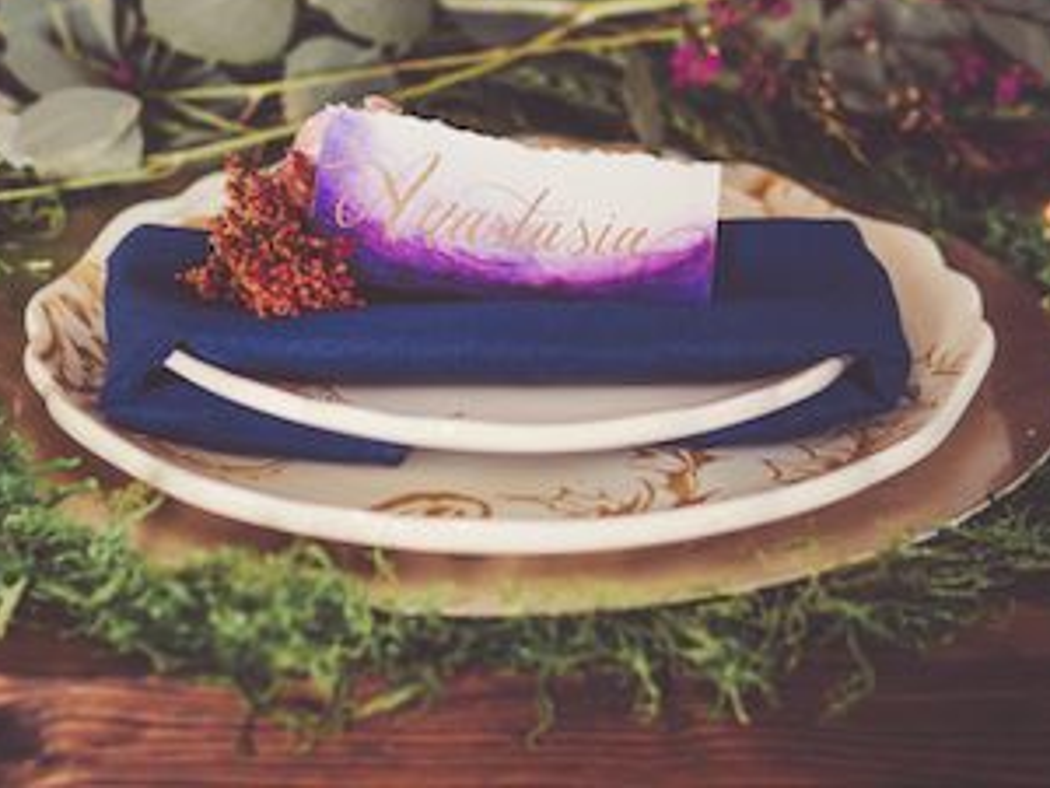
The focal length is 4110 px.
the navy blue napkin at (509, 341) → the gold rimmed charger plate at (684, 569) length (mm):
97
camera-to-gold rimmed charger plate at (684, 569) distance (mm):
1127
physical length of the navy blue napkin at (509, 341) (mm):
227
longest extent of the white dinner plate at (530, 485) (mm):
252
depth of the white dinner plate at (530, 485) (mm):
1157
